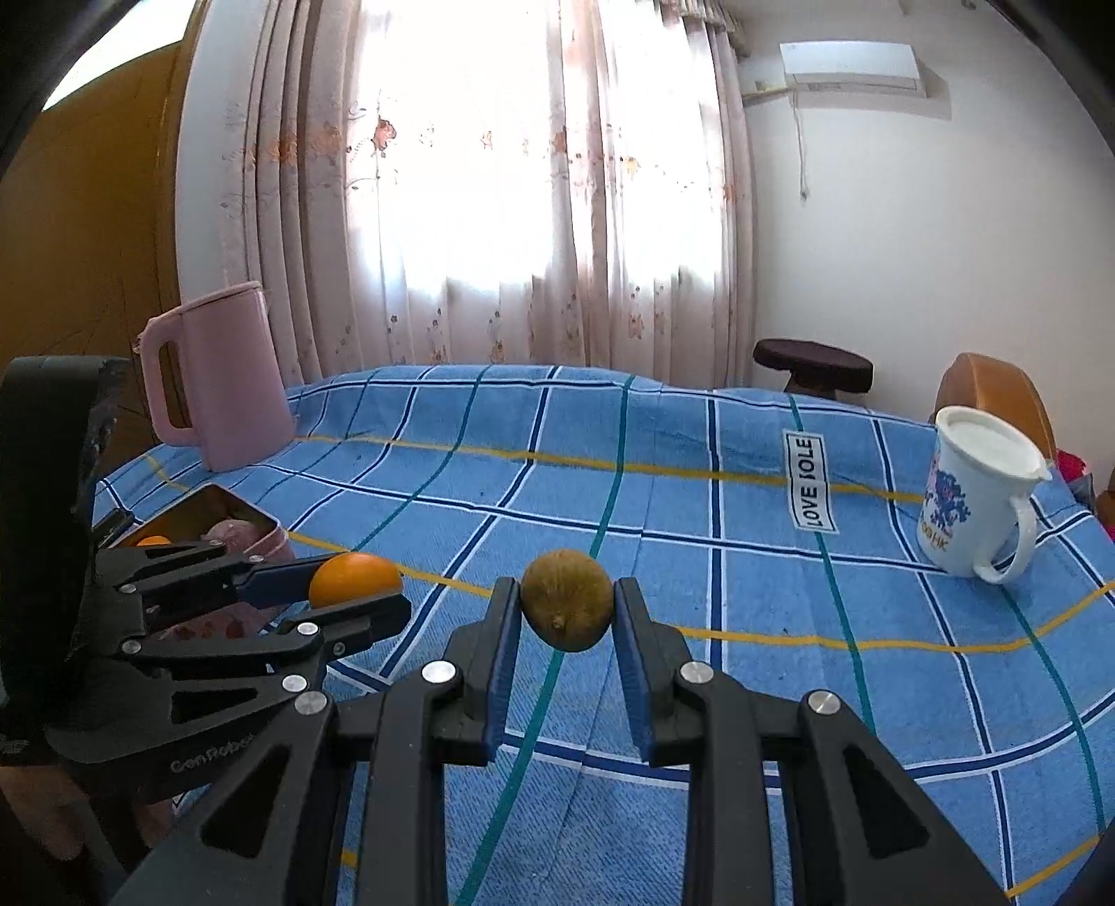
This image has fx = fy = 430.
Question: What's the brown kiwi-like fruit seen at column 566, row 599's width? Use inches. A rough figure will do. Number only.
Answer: 1

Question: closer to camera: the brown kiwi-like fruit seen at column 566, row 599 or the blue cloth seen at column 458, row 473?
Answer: brown kiwi-like fruit

